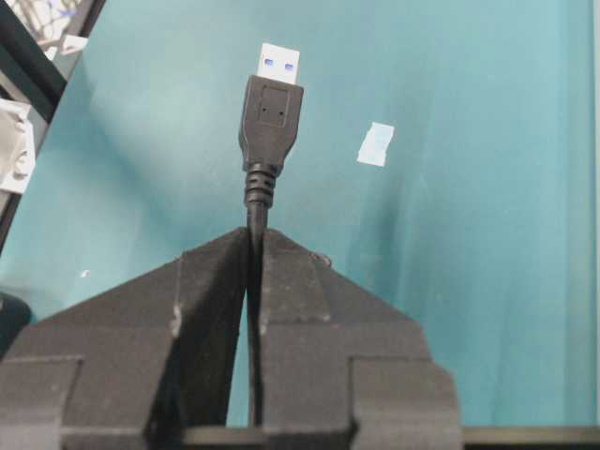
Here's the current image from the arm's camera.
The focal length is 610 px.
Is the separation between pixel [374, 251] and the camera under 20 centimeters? no
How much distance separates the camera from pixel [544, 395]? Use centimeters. 22 centimeters
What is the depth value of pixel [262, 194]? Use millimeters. 162 millimeters
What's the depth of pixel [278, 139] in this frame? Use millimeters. 163 millimeters
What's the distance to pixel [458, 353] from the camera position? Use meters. 0.22 meters
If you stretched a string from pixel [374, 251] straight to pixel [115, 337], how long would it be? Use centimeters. 17 centimeters
